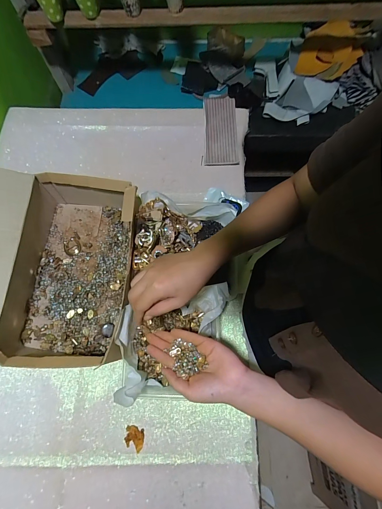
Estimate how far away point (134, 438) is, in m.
0.457
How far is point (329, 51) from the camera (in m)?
0.748
